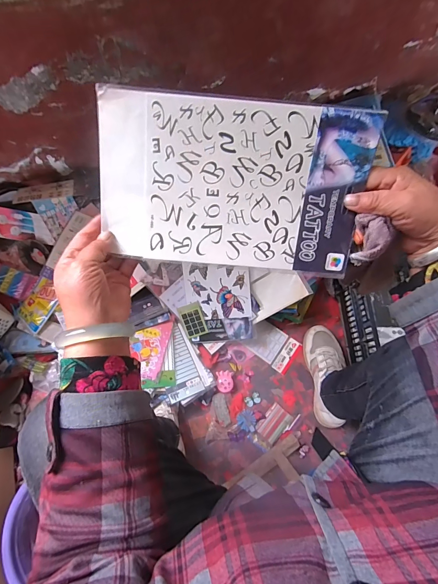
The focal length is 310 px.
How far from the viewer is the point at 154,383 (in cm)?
70.6

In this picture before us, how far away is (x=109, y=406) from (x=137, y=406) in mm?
31

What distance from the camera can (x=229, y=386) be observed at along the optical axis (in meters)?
0.76

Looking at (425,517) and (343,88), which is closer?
(425,517)

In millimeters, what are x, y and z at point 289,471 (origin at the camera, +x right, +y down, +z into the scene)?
(157, 400, 678)

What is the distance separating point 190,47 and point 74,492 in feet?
2.60

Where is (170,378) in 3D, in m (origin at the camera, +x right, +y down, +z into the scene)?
(-0.117, 0.205, 0.720)

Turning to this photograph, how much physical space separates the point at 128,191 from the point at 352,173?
23.3 cm

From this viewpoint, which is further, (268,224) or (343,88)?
(343,88)

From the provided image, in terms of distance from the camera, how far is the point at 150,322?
2.509 feet

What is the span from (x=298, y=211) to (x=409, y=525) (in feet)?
0.94

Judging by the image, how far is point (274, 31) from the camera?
0.67 meters

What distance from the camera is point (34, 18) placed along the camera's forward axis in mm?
512

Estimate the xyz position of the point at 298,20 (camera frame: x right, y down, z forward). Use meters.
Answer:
(0.169, -0.582, 0.666)

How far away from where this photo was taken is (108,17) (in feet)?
1.80

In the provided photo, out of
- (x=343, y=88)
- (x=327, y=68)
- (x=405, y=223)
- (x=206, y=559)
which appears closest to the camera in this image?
(x=206, y=559)

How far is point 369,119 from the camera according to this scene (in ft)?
0.96

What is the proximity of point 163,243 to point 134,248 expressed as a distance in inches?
1.27

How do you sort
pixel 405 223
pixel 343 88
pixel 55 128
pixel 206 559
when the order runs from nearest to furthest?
pixel 206 559
pixel 405 223
pixel 55 128
pixel 343 88

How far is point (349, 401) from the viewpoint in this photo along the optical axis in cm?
58.6

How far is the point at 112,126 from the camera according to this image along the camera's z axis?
30.4 centimetres

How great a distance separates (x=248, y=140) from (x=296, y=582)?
35.6 cm

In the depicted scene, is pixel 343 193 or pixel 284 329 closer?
pixel 343 193
